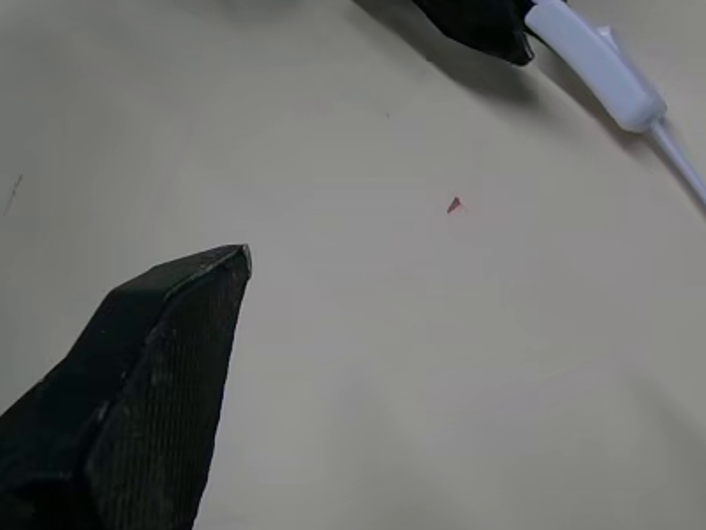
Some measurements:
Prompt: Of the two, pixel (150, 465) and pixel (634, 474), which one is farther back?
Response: pixel (634, 474)

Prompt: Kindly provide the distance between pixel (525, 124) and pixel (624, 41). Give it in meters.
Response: 0.059

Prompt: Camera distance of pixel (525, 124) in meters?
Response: 0.243

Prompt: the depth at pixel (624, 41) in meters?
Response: 0.257

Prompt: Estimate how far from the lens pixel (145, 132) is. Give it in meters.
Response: 0.256

